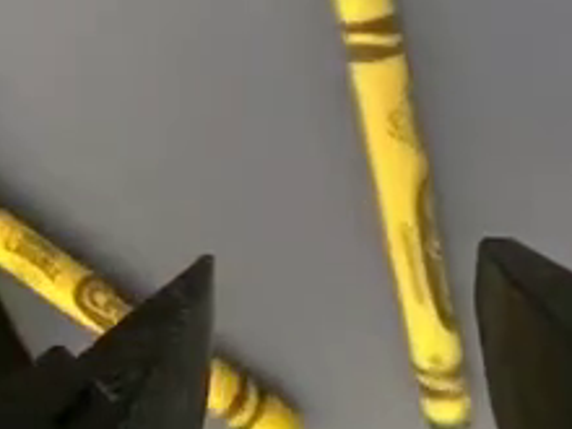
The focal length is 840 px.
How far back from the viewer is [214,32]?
0.468 ft

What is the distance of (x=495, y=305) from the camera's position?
97mm

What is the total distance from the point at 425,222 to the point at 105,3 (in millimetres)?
67

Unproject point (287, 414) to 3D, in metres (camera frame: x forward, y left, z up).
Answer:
(0.169, 0.000, -0.039)

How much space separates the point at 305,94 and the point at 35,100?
0.051 meters

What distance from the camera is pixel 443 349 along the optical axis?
15.3 centimetres

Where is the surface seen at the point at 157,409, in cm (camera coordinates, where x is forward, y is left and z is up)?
(7.5, 1.1, -1.7)

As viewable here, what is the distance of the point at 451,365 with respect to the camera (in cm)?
15.5

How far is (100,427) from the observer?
6.2cm

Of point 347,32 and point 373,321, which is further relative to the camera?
point 373,321

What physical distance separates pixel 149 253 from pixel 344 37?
2.35 inches

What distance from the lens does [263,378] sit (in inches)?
6.66

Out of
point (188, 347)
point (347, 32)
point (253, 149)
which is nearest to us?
point (188, 347)

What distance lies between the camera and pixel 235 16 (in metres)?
0.141

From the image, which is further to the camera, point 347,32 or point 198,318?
point 347,32

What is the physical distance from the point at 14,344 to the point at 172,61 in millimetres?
71

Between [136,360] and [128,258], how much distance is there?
0.094m

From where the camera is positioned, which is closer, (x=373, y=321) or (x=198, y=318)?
(x=198, y=318)

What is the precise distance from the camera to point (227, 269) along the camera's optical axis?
0.161 metres

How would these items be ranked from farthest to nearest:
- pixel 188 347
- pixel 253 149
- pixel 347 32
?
1. pixel 253 149
2. pixel 347 32
3. pixel 188 347

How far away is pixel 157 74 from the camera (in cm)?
14.8

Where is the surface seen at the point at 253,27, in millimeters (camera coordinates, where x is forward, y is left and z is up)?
(141, 6, 32)

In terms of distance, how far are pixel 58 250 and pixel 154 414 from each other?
0.312ft
